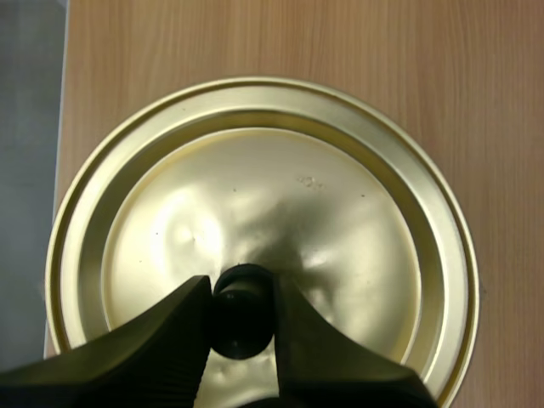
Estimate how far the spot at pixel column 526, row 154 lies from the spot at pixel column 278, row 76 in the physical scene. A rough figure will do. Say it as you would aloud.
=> twenty-two centimetres
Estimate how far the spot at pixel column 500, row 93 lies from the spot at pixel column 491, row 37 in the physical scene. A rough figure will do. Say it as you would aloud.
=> five centimetres
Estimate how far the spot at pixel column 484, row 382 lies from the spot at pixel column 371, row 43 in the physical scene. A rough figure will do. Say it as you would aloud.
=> twenty-nine centimetres
